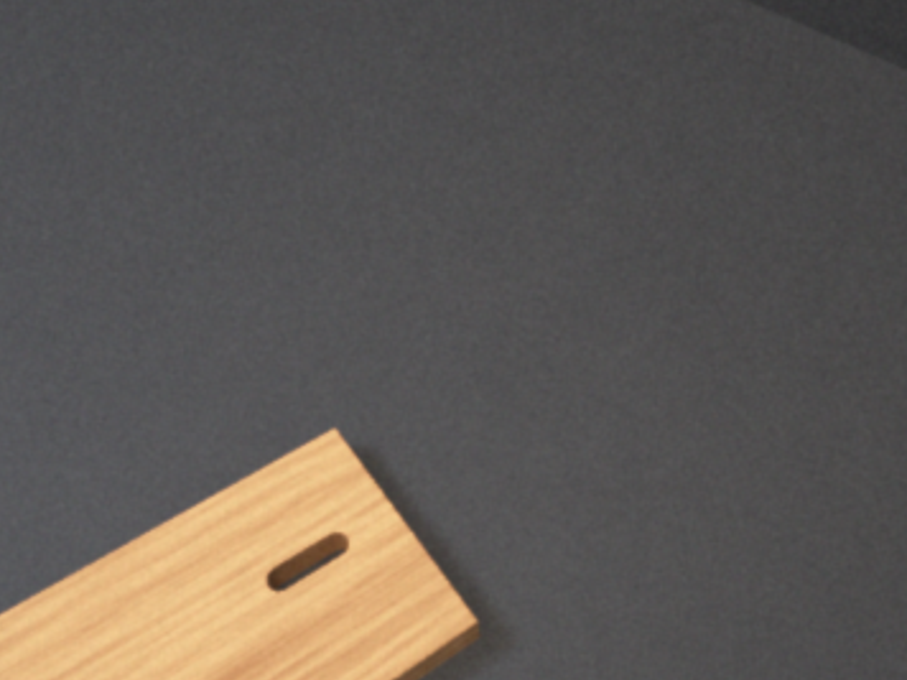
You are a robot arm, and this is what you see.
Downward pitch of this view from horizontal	48°
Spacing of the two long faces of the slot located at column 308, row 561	10 mm
